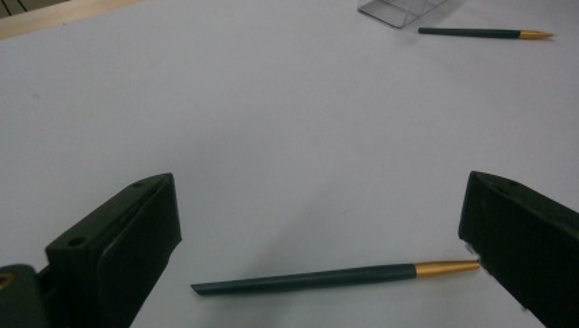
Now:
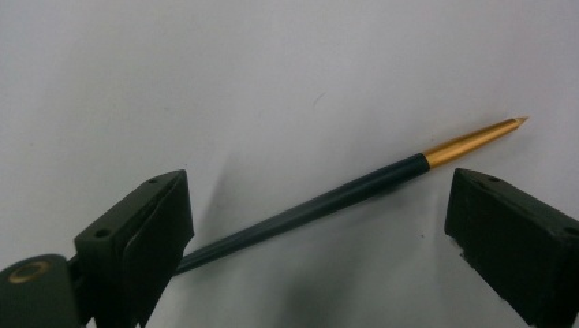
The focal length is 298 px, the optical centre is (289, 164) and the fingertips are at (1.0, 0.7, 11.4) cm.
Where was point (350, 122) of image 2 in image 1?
[365, 229]
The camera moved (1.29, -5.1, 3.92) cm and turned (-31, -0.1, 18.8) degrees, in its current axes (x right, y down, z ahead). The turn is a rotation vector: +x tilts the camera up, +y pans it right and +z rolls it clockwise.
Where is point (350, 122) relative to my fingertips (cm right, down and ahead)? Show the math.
In image 1: (365, 229)
Lens distortion: small
Corrected for the turn = (365, 229) rotated by (31, 0.1, -18.8) degrees = (360, 35)
Parallax in y = 35 - 122 = -87 px
Pixels from centre = 35 - 164 = -129 px
Depth = (focal length · move down - pixels from centre · move ahead) / parallax = (298 · (-5.1) - (-129) · 3.92) / (-87) = (-1519.8 - (-505.68)) / (-87) = -1014.12 / (-87) = 11.7 cm
Right of the camera = (x - centre x) · depth / focal length = (350 - 289) · 11.7 / 298 = 2.4 cm
Down from the camera = (y - centre y) · depth / focal length = (122 - 164) · 11.7 / 298 = -1.6 cm
Offset = (right, down, depth) - fingertips = (2.4, -1.6, 11.7) - (1.0, 0.7, 11.4) = (1.4, -2.3, 0.3) cm
Is that point where the fingertips would close? no
